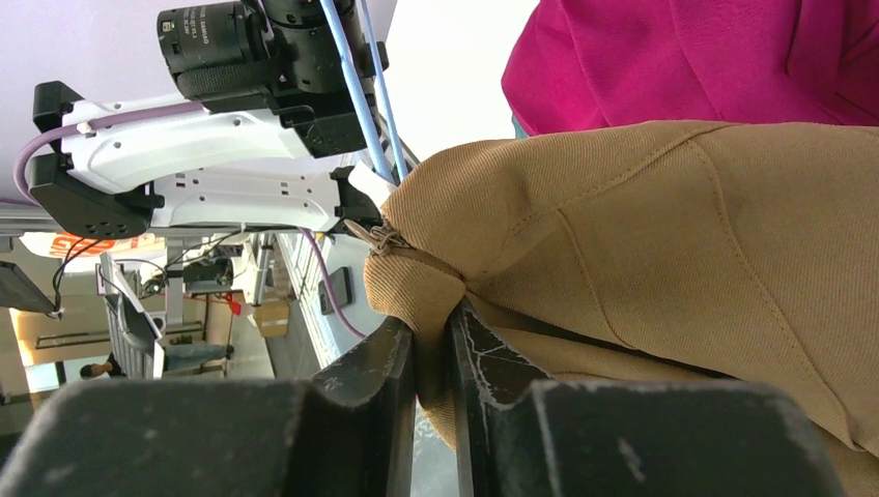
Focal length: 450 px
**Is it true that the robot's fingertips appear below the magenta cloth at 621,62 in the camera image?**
Yes.

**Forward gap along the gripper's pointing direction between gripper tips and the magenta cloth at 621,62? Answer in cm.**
16.4 centimetres.

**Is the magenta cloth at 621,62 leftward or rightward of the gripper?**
Right.

